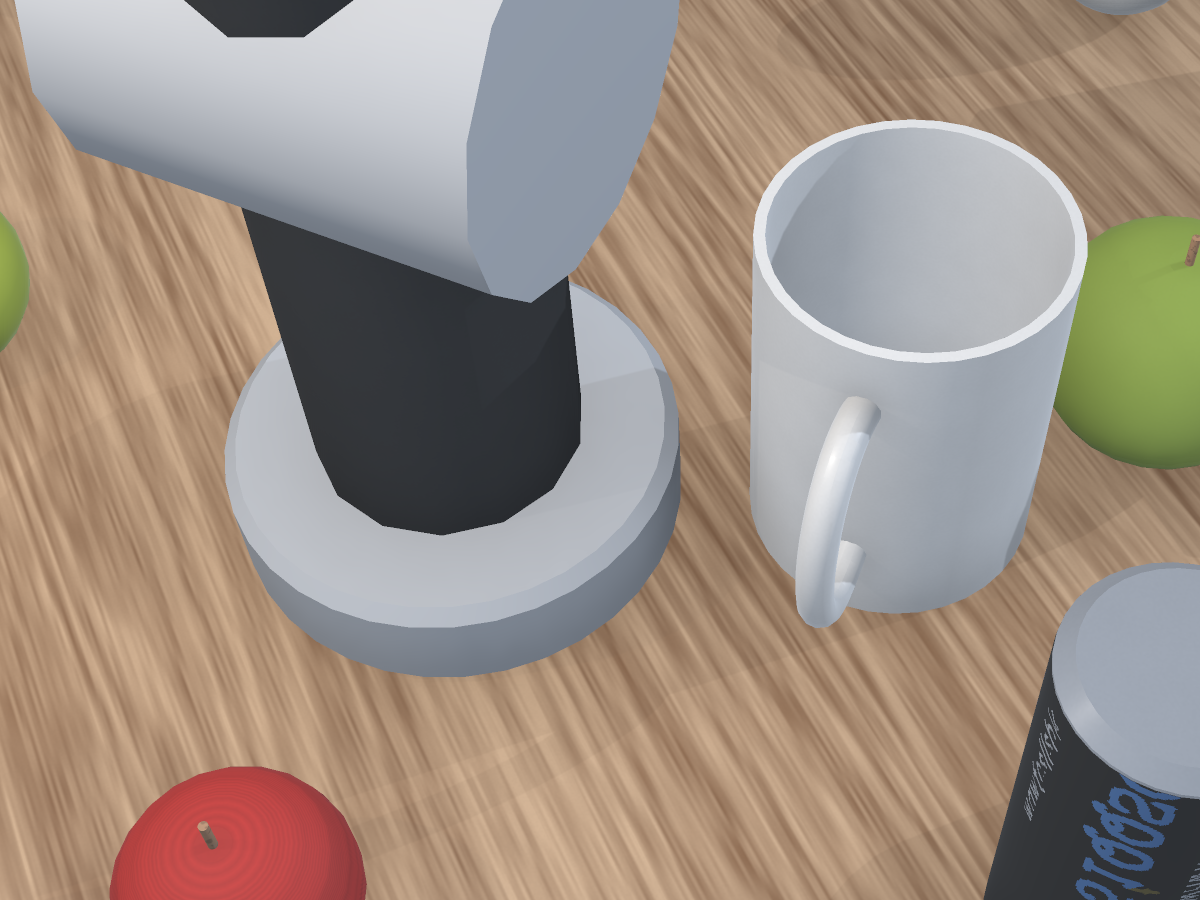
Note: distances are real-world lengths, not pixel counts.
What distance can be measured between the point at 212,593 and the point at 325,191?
0.20 metres

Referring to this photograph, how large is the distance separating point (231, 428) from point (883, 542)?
192 millimetres

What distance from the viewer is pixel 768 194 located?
468 millimetres

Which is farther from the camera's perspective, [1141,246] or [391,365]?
[1141,246]

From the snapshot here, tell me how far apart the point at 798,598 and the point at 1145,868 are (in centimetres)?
11.9

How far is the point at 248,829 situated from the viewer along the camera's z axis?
0.43m

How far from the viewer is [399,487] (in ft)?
1.61

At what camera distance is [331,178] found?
37.3cm

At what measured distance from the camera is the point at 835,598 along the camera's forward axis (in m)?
0.48

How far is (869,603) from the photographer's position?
1.710 ft

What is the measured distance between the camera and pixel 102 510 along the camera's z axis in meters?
0.56

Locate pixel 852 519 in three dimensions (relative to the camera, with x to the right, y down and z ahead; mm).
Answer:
(68, 19, 491)

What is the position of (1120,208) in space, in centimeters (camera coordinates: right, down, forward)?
(17.4, -8.1, 61.2)

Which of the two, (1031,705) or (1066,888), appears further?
(1031,705)

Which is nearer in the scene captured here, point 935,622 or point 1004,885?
point 1004,885

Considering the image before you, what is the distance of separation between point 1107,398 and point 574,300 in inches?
6.27

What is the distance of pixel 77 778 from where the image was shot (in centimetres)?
50.8
